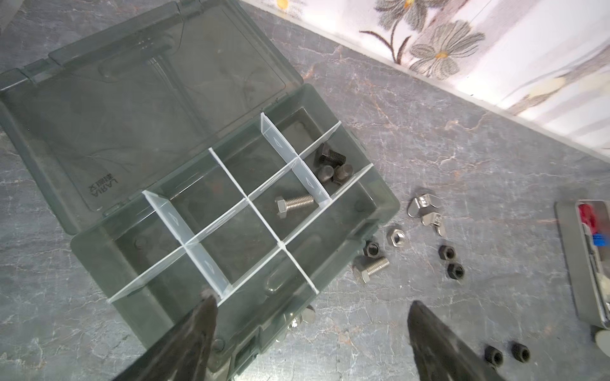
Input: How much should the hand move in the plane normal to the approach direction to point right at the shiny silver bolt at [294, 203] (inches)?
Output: The gripper should go 0.8 inches left and 2.1 inches down.
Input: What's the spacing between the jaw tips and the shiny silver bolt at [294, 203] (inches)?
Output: 7.4 inches from the fingertips.
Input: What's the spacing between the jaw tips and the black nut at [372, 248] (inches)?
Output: 9.0 inches from the fingertips.
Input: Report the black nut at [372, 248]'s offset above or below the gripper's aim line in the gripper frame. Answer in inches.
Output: For the arm to point straight at the black nut at [372, 248], its up/down shift in the end effector's frame is 4.7 inches down.
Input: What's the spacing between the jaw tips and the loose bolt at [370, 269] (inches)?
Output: 8.5 inches from the fingertips.
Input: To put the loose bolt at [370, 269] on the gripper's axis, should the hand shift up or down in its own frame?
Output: In the gripper's own frame, the vertical direction toward the loose bolt at [370, 269] is down.
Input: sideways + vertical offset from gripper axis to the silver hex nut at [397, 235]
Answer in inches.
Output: The alignment correction needed for the silver hex nut at [397, 235] in the gripper's own frame is 5.2 inches right and 4.6 inches down.
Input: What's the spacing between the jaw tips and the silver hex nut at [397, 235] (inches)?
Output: 10.3 inches from the fingertips.
